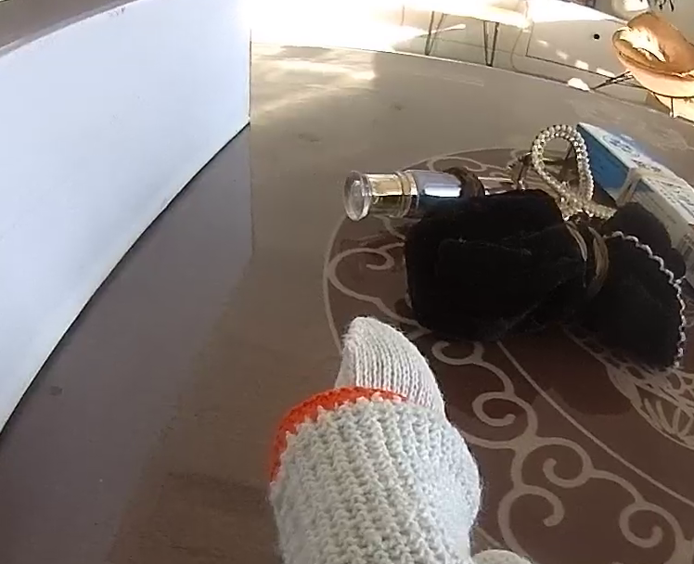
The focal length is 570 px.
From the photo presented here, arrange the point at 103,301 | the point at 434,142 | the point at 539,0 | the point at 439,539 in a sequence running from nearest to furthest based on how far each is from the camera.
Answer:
the point at 439,539, the point at 103,301, the point at 434,142, the point at 539,0

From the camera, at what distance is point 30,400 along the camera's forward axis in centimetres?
16.1

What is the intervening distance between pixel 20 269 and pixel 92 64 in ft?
0.236

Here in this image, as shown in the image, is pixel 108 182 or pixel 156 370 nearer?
pixel 156 370

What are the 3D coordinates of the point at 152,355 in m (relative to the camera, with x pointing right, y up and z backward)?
(-0.063, -0.021, -0.177)

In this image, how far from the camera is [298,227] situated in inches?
9.59

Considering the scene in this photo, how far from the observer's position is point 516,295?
0.171m

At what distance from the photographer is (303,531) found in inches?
3.44

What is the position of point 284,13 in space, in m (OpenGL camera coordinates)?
(-0.331, 1.374, -2.675)

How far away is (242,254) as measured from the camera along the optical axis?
226 mm

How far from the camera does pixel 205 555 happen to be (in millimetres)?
123

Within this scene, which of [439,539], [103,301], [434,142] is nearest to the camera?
[439,539]

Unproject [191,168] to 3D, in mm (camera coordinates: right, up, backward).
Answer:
(-76, 59, -275)

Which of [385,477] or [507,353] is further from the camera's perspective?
[507,353]

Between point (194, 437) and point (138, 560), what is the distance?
0.040m

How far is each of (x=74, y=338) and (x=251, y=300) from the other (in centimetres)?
6.4

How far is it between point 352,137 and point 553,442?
0.745 feet

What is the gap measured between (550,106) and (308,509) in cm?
42.4

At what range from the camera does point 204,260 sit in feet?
0.727

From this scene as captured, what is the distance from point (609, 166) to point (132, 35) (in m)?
0.241

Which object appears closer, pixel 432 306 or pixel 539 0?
pixel 432 306

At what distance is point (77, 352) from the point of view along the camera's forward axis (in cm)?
17.9

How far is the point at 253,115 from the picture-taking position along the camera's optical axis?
1.183ft
